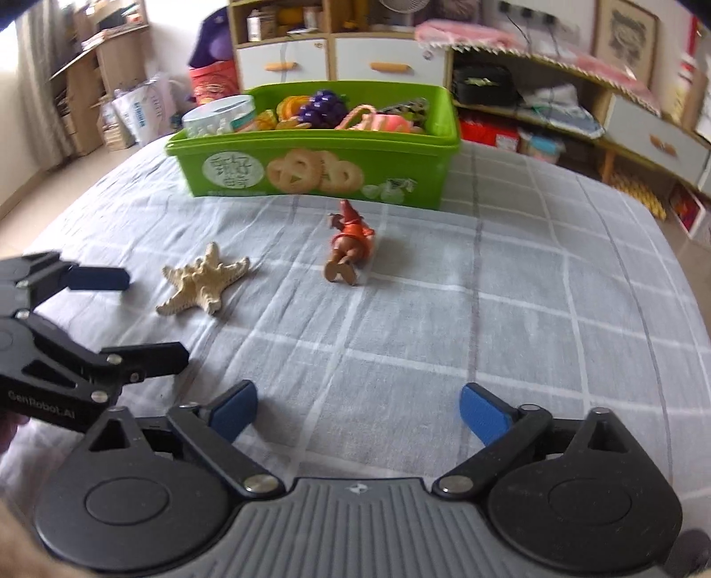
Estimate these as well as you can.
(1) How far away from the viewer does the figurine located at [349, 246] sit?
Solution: 20.1 centimeters
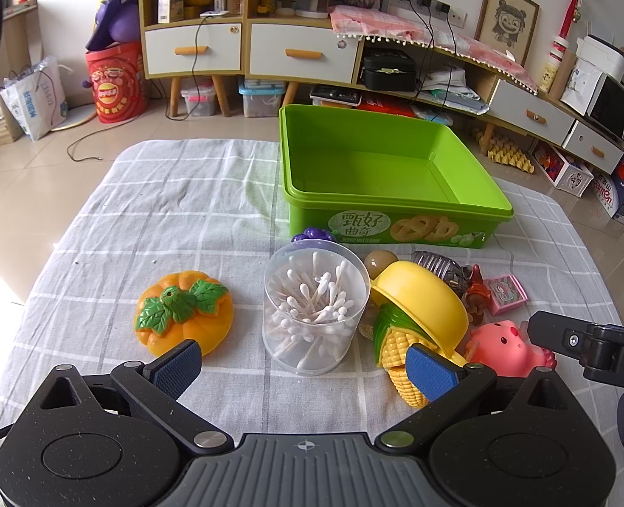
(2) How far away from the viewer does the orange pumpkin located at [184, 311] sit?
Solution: 22.4 centimeters
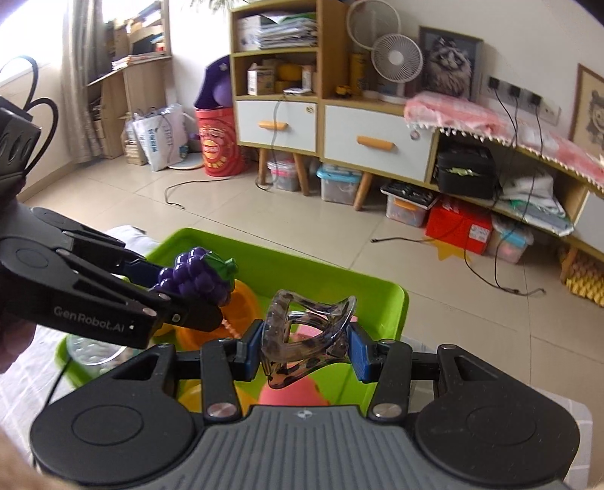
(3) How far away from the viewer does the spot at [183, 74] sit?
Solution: 133.7 centimeters
